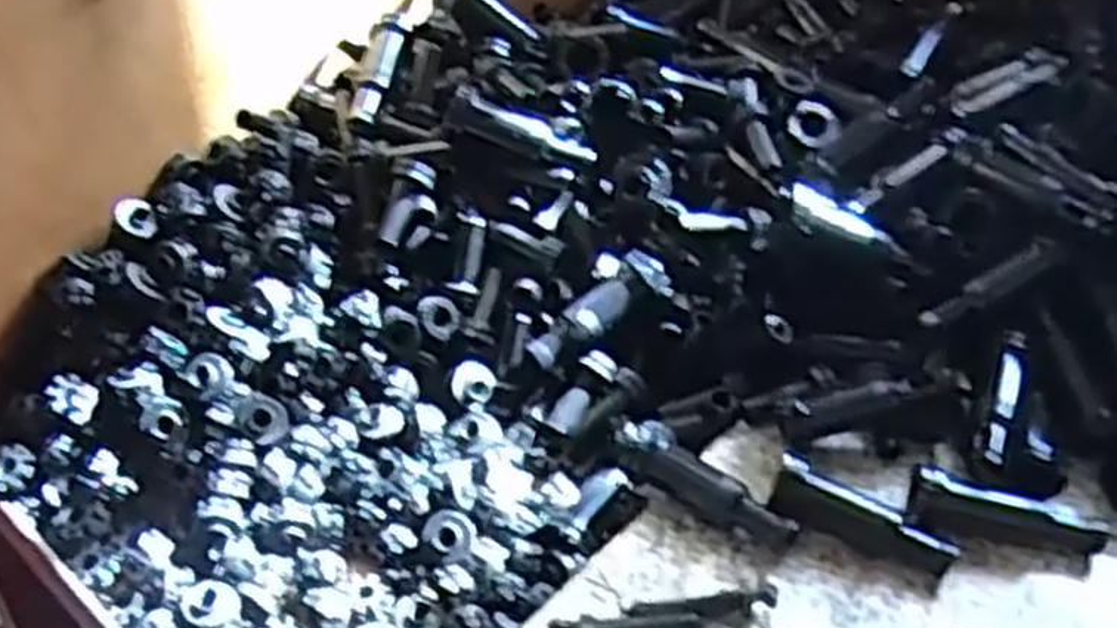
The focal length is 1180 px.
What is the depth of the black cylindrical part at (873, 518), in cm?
42.1
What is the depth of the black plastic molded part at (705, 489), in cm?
43.2
